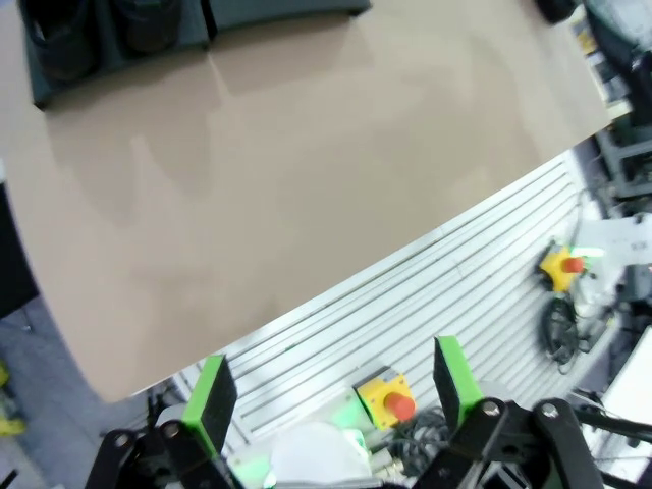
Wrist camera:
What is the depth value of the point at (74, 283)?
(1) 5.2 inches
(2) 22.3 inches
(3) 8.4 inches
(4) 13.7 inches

4

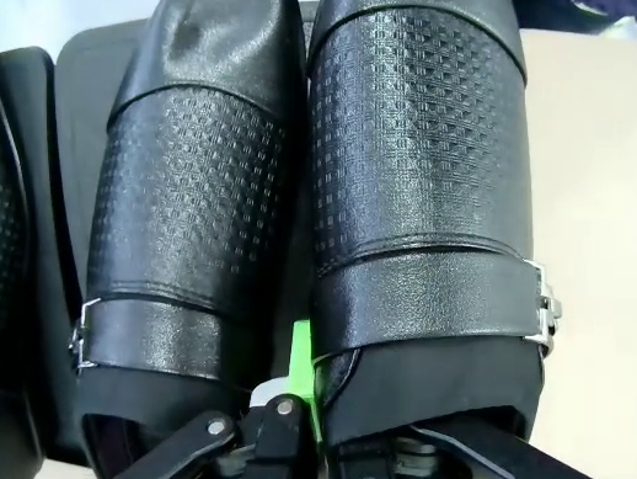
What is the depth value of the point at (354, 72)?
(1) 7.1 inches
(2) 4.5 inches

2

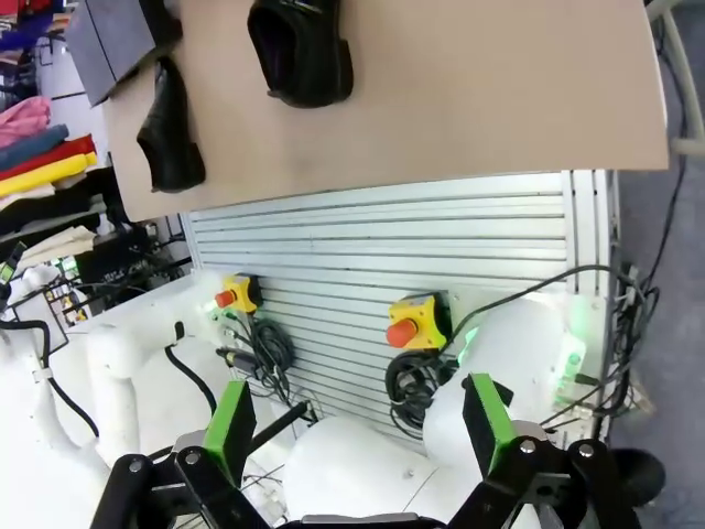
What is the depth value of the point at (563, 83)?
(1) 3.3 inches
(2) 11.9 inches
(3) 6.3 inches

2

